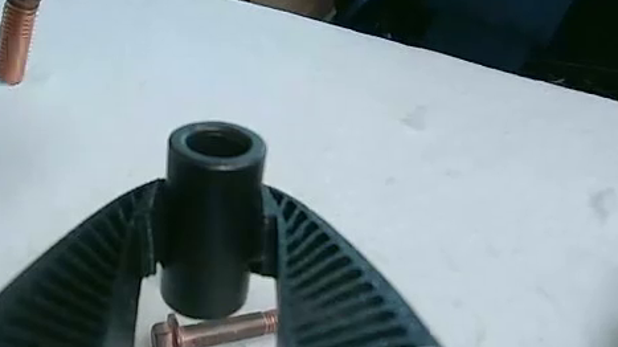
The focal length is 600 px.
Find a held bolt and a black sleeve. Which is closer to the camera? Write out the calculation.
Held bolt: pixel (16, 39), depth ~ 17.4 cm
Black sleeve: pixel (215, 213), depth ~ 11.9 cm
Compare the depths: 11.9 < 17.4
Closer: black sleeve
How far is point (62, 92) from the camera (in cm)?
41.6
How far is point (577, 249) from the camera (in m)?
0.30
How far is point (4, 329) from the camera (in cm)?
8.6
